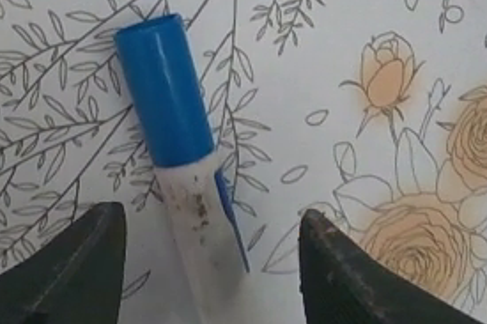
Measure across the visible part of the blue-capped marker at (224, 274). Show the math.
Physical size: about 1.4 cm
Edge pixels: (189, 285), (247, 268)
Size in pixels = sqrt((247 - 189)^2 + (285 - 268)^2) = 60 px
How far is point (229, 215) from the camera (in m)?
0.161
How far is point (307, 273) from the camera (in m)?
0.130
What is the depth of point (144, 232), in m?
0.169
